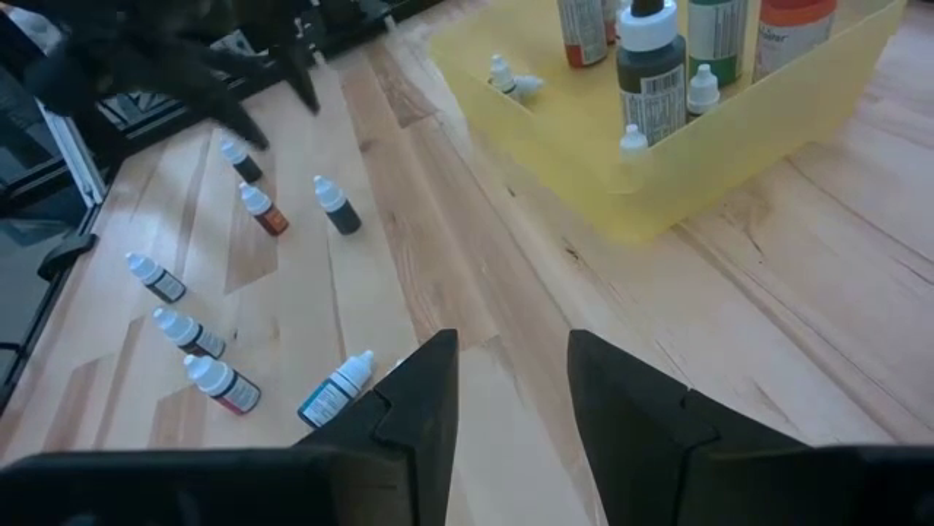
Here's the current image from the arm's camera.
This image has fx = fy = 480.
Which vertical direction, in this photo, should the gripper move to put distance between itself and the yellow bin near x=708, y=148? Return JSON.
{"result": "down"}
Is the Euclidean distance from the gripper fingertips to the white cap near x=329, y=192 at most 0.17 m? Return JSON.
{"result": false}
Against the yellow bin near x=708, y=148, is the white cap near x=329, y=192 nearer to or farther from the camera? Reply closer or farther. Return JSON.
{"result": "farther"}
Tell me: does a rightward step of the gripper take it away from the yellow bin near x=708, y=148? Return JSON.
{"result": false}
